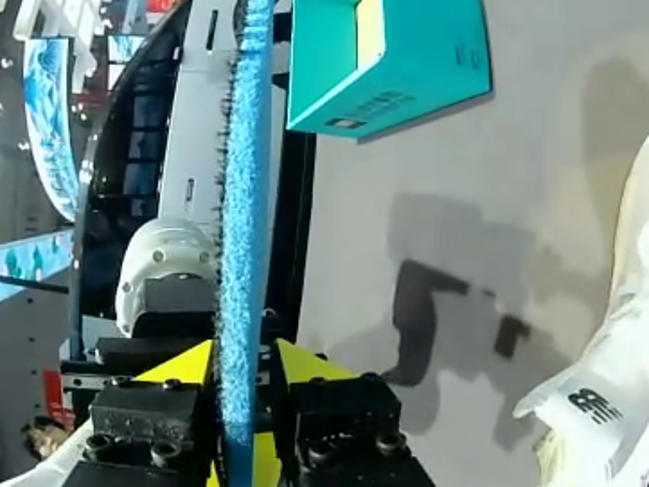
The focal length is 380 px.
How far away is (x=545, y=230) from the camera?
0.302 m

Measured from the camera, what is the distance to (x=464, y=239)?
1.354 ft

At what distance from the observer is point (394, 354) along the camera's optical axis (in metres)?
0.529

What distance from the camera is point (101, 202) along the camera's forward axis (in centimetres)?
227.8

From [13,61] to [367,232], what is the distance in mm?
6837

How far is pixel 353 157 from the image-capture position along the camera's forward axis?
72.1cm

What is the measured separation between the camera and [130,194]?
2380mm

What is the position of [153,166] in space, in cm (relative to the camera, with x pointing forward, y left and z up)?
(242.4, 117.8, 53.4)

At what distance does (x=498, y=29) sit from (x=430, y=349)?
0.376 m

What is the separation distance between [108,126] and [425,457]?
2594 mm

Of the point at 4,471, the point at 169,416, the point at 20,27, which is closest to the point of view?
the point at 169,416

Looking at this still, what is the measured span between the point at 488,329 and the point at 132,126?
264.6cm

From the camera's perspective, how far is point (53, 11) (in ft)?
14.919

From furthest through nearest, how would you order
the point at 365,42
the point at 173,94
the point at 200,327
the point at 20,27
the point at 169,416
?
the point at 20,27 → the point at 173,94 → the point at 365,42 → the point at 200,327 → the point at 169,416

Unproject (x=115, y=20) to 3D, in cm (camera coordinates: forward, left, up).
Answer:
(516.4, 355.0, 395.9)

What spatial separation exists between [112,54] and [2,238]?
3.752 m

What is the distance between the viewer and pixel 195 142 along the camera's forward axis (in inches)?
91.47

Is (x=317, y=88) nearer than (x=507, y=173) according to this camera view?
No

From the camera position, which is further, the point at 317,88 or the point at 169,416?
the point at 317,88

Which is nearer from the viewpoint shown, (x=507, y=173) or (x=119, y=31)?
(x=507, y=173)

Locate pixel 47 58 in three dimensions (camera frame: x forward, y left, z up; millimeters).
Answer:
(4556, 4502, 3072)

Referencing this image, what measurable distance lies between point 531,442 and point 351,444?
0.310 metres

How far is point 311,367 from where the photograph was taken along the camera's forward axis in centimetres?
10.0
